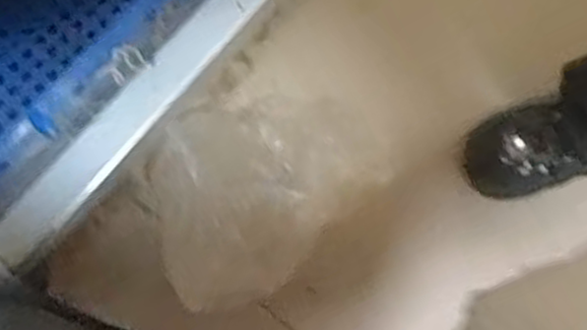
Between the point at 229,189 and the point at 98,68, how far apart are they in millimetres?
214

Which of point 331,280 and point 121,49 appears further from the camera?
point 331,280

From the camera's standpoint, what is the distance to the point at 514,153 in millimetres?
947

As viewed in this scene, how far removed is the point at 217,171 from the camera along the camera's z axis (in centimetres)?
95.0

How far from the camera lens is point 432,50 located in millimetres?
1145

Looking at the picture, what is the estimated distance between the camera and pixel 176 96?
882 millimetres

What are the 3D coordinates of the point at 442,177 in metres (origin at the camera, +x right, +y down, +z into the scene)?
(0.211, 0.018, 1.072)

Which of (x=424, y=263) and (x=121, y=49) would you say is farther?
(x=424, y=263)

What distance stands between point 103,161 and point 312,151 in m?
0.249

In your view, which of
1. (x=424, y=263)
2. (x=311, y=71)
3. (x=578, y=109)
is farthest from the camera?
(x=311, y=71)

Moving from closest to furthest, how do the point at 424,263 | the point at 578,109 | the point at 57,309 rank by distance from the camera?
the point at 57,309
the point at 578,109
the point at 424,263

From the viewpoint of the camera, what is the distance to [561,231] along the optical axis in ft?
3.326

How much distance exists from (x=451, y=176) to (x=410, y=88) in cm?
15.2

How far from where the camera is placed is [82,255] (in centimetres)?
99.8

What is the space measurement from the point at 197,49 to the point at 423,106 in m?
0.383

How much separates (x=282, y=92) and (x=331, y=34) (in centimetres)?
14.0

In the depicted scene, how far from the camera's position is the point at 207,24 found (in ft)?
2.922

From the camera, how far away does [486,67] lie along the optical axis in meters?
1.134

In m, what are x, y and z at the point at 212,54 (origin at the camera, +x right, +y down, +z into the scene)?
(-0.096, -0.130, 0.891)

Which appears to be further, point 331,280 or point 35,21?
point 331,280

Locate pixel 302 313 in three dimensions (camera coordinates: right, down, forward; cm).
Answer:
(1.2, 19.0, 97.5)

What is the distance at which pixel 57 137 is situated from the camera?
3.001ft

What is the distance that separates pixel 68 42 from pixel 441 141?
0.530 metres
